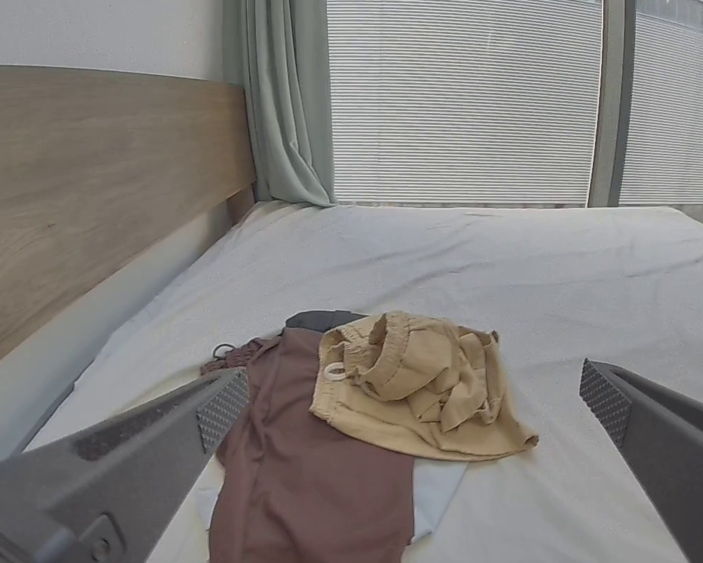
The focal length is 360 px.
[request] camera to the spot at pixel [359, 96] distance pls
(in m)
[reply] 1.362 metres
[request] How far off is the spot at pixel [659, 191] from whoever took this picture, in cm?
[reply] 135.2 centimetres
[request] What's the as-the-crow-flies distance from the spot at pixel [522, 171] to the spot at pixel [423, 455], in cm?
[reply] 143.6 centimetres
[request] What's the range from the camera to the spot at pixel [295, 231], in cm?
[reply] 114.8 centimetres
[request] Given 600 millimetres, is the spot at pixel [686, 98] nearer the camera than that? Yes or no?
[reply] No
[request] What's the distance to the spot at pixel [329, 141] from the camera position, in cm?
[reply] 134.0 centimetres
